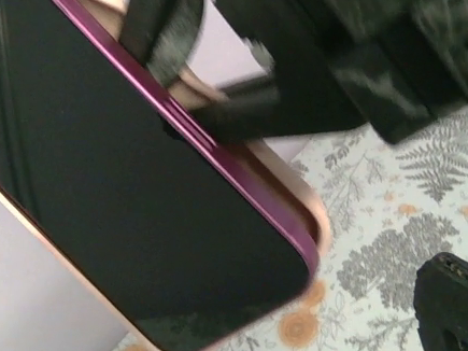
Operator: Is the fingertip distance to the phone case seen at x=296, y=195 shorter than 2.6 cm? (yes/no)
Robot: No
